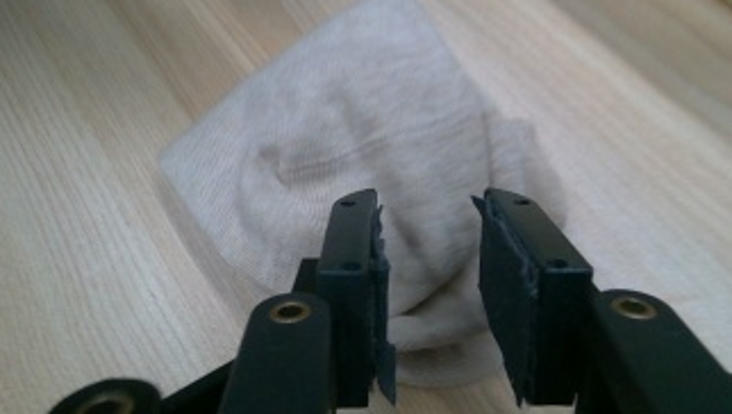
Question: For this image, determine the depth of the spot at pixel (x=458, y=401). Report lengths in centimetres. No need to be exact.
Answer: The depth is 12 cm.

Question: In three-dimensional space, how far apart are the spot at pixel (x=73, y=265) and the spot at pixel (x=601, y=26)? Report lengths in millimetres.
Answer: 176 mm or so.

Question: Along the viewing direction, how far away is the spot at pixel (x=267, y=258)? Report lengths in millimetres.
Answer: It's 101 mm away.

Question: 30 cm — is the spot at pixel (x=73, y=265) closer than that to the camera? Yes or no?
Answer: Yes.

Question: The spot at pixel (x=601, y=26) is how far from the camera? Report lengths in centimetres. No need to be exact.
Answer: Maybe 16 cm.

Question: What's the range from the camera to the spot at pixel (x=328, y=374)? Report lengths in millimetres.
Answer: 54 mm, roughly.

